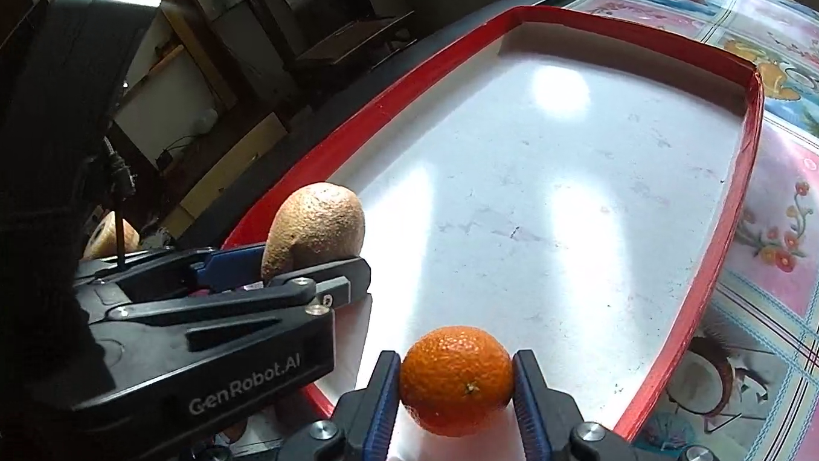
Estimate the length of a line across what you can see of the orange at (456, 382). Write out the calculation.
Physical size ≈ 3.5 cm
Edges: (456, 325), (456, 437)
Size in the image = 437 - 325 = 112 px
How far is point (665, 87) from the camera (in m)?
0.20
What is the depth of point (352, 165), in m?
0.22
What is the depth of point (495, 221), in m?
0.17
